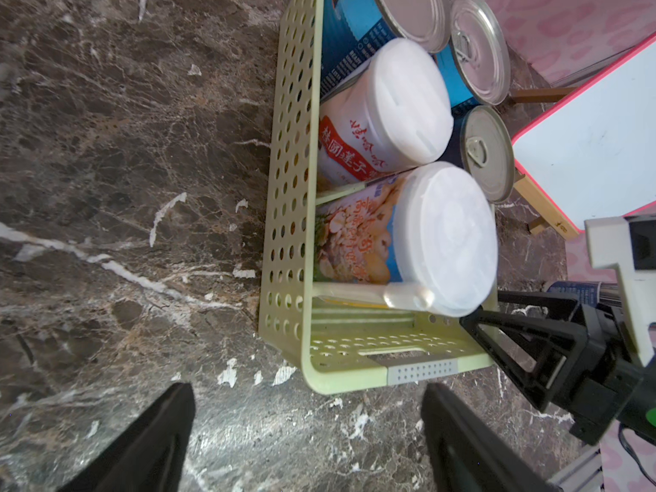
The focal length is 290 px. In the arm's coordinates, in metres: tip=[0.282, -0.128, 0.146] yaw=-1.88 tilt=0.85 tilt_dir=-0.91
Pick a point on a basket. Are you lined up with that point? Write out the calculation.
Basket: at (292, 327)
Where the gripper would land, going straight down: (206, 343)
Offset right in the picture ≈ 0.027 m
Offset up in the picture ≈ 0.015 m
Picture right, in the arm's axes = (cos(yaw), sin(yaw)) = (cos(-1.88), sin(-1.88)) = (-0.304, -0.953)
Picture up, in the arm's axes = (-sin(yaw), cos(yaw)) = (0.953, -0.304)
Move = offset right × picture right + offset up × picture up = 0.027 × (-0.304, -0.953) + 0.015 × (0.953, -0.304) = (0.006, -0.030) m
Target = tip + move = (0.282, -0.128) + (0.006, -0.030) = (0.288, -0.158) m
Distance to move = √(0.006² + (-0.030)²) = 0.031 m
Lined up (within 0.02 m)? 0.031 ≥ 0.02, so no
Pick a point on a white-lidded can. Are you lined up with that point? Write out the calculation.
White-lidded can: at (409, 231)
Where the gripper would land, going straight down: (206, 343)
Offset right in the picture ≈ 0.040 m
Offset up in the picture ≈ 0.055 m
Picture right, in the arm's axes = (cos(yaw), sin(yaw)) = (cos(-1.88), sin(-1.88)) = (-0.304, -0.953)
Picture up, in the arm's axes = (-sin(yaw), cos(yaw)) = (0.953, -0.304)
Move = offset right × picture right + offset up × picture up = 0.040 × (-0.304, -0.953) + 0.055 × (0.953, -0.304) = (0.040, -0.055) m
Target = tip + move = (0.282, -0.128) + (0.040, -0.055) = (0.322, -0.183) m
Distance to move = √(0.040² + (-0.055)²) = 0.068 m
Lined up (within 0.02 m)? 0.068 ≥ 0.02, so no
